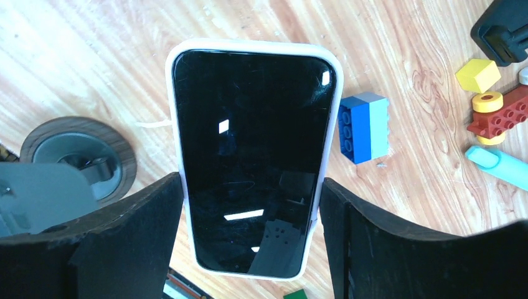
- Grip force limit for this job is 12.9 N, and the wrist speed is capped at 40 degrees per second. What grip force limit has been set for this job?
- The grip force limit is 12.9 N.
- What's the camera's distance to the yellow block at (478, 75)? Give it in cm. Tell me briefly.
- Looks like 28.0 centimeters.
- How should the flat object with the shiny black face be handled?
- Grip it gently by its edges and avoid pressing on or scratching the glossy face.
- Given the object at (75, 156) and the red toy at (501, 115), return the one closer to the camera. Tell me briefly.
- The nearer one is the object at (75, 156).
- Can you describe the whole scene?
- The view looks down on a light wood-grain surface, with a shiny black, white-rimmed object between two dark gripper jaws. Blue bricks sit just to its right, and red and yellow pieces and a light teal item lie near the right edge. On the left is a grey item with a round, dark base.
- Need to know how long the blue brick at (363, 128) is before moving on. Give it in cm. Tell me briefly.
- Probably 6.9 centimeters.
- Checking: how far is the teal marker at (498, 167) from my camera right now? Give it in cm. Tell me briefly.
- Its depth is about 33.7 centimeters.
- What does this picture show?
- A gripper's dark jaws are on either side of a flat object with a glossy black face and a white rim, above a wooden surface with colourful toy bricks and other items.
